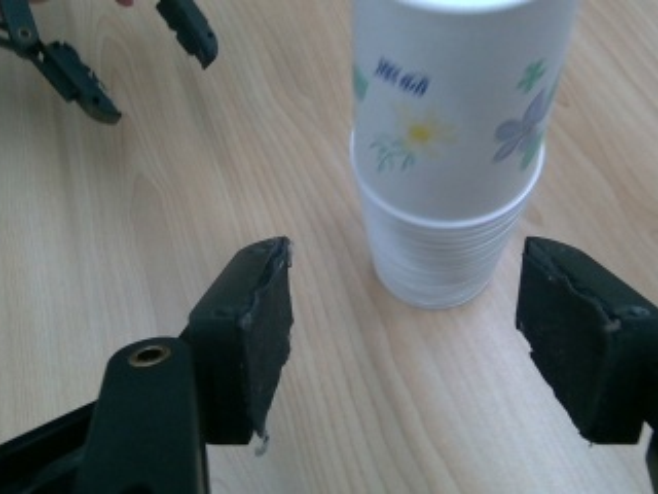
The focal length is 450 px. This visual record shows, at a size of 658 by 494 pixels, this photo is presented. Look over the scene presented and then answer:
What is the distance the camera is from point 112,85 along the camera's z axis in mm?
362

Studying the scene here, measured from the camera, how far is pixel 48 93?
0.370 metres

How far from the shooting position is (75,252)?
30.5cm

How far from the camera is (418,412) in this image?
22.7cm

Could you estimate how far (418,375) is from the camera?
23.4cm

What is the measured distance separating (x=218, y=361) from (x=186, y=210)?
0.247 m

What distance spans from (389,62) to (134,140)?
0.275 meters

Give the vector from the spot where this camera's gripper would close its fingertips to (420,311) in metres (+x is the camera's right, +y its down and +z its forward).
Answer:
(0.033, 0.030, 0.136)

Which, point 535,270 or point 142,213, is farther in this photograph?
point 142,213

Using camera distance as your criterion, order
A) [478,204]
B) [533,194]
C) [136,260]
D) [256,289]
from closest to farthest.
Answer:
[256,289], [478,204], [533,194], [136,260]

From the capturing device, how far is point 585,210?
0.829ft

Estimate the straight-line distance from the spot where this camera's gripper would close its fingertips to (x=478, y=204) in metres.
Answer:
0.049

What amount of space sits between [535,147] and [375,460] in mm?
168

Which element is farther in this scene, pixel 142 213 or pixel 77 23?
pixel 77 23

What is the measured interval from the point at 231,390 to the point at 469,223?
0.107 m

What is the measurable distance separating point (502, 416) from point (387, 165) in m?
0.152

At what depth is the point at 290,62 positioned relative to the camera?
0.340 m

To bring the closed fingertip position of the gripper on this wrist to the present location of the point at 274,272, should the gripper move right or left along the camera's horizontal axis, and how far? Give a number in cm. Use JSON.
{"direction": "left", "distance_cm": 2.9}

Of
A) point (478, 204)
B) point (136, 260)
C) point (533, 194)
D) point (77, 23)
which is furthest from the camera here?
point (77, 23)

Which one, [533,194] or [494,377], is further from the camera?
[533,194]

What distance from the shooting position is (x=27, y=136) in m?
0.355

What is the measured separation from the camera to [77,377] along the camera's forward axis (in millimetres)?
270

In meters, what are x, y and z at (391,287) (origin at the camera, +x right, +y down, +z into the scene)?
(0.035, 0.022, 0.242)

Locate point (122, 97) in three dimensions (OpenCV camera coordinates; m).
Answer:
(-0.156, -0.114, 0.355)

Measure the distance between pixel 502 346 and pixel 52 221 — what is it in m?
0.301

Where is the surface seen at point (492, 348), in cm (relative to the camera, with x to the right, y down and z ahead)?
(8.8, 5.5, 23.2)

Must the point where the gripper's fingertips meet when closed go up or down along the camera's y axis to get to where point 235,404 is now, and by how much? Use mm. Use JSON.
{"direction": "down", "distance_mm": 19}
